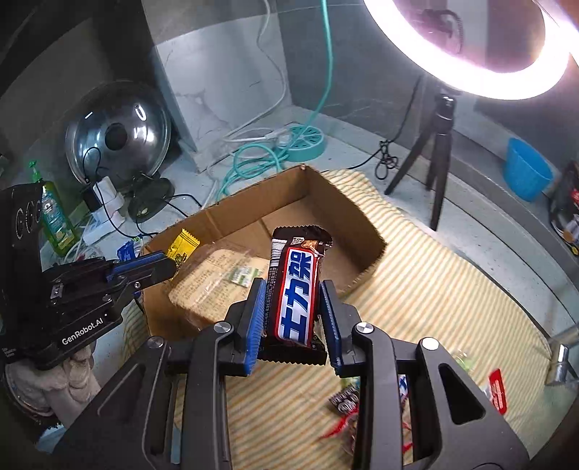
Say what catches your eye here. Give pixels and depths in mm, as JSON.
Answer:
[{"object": "tripod", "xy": [440, 152], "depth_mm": 241}, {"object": "striped cloth", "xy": [452, 289], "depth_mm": 223}, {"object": "wrapped bread", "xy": [217, 286], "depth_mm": 198}, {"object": "chocolate bar", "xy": [298, 289], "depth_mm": 110}]

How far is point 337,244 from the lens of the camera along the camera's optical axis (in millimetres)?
282

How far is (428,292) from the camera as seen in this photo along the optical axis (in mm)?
229

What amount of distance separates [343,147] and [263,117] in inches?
8.68

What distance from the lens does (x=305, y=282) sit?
0.371 feet

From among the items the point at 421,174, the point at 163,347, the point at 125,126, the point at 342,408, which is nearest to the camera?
the point at 163,347

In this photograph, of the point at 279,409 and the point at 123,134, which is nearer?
the point at 279,409

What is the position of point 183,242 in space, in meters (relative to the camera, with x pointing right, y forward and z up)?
(-0.090, 0.172, -0.011)

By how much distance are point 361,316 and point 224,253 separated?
17.0 cm

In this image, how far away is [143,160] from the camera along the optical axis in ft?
1.56

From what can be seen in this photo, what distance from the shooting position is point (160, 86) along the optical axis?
0.38 m

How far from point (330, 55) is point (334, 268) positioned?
0.31 m

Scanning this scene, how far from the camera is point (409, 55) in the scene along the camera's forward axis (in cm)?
17.3

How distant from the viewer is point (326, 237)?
0.14 m

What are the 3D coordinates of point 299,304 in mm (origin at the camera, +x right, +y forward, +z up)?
(5, 104, -37)

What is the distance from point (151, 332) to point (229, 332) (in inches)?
6.84

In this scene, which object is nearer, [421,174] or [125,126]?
[421,174]

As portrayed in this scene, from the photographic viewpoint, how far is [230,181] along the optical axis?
0.44 metres
